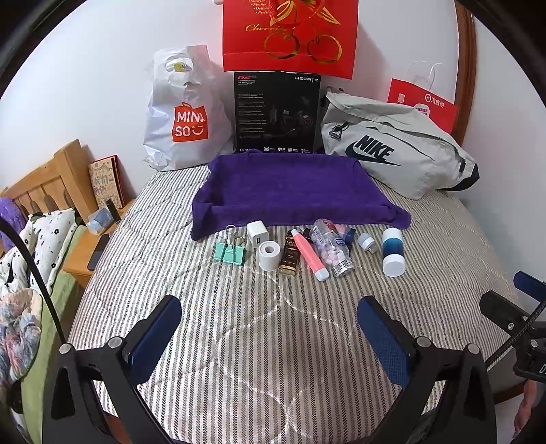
Compute the real length of the white tape roll. No need to be exact.
About 4 centimeters.
Depth reading at the small plug? No need to be exact.
About 30 centimeters.
Quick one: the blue-and-white jar or the white Miniso bag at pixel (x=180, y=115), which is farther out from the camera?
The white Miniso bag.
depth check: the pink tube vs the black box, which is farther
The black box.
How far away does the grey Nike bag at pixel (x=392, y=146) sit from the point where this was shot? No need to be exact.
About 39 centimeters.
